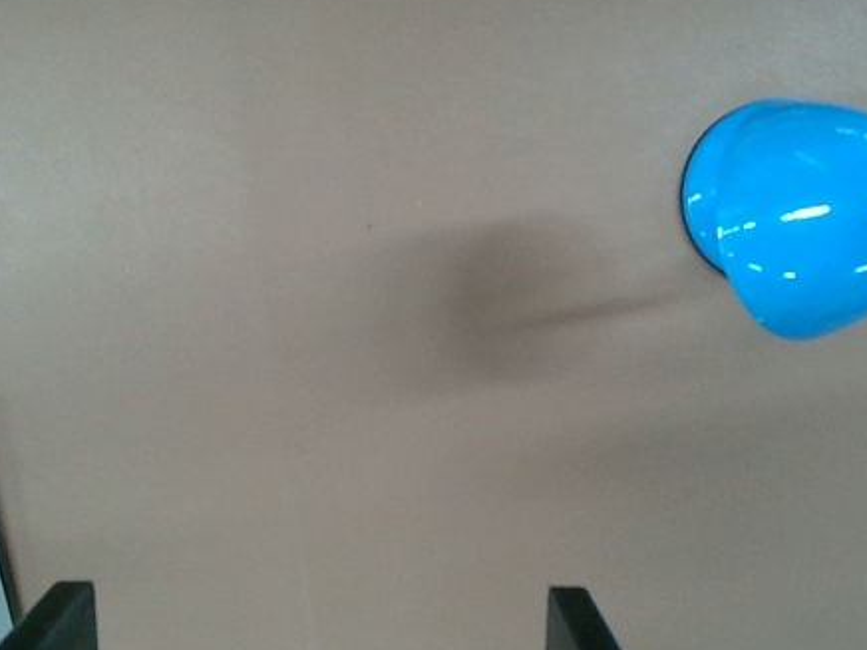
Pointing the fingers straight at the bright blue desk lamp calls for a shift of 211 mm right and 80 mm up.
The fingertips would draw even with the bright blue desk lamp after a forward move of 194 mm.
